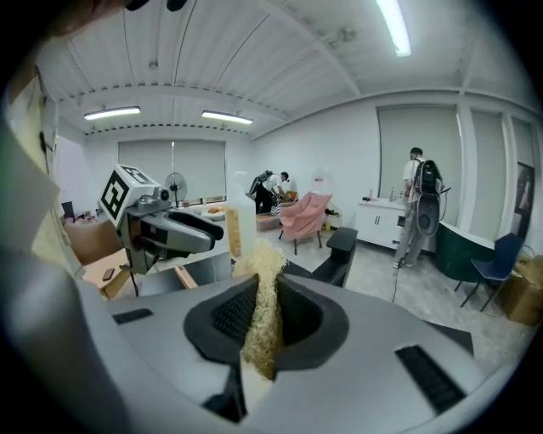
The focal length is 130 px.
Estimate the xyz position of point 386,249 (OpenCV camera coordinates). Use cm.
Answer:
(195.9, 56.8, 173.3)

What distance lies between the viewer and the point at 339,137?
7.487 ft

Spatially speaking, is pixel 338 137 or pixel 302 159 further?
pixel 302 159

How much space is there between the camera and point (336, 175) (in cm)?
252.7

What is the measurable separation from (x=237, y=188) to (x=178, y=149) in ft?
14.797

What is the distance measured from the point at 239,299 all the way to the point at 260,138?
504.3cm

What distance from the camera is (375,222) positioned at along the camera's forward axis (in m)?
1.705

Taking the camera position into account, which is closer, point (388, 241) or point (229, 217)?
point (229, 217)

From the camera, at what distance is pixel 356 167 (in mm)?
2193

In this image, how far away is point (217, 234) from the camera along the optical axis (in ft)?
0.682

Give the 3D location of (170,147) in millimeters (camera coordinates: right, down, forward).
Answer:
(-3129, -2129, 3035)

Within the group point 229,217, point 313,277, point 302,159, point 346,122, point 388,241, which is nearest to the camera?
point 313,277

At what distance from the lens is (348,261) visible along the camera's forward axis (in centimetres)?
23.5

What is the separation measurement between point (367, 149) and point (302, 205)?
1.714 m

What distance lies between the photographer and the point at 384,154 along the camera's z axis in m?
1.785

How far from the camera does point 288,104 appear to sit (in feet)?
8.080

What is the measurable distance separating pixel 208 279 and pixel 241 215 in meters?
0.227

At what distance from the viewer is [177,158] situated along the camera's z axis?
330.2cm

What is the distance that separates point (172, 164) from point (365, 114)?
5.183 metres

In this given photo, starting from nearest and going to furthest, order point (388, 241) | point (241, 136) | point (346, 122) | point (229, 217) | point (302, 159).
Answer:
point (229, 217) < point (388, 241) < point (346, 122) < point (302, 159) < point (241, 136)

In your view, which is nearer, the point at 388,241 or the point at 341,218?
the point at 388,241

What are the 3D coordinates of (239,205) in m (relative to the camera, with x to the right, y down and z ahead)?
(-0.097, -0.036, 0.378)

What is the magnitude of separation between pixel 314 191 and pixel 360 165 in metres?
1.171
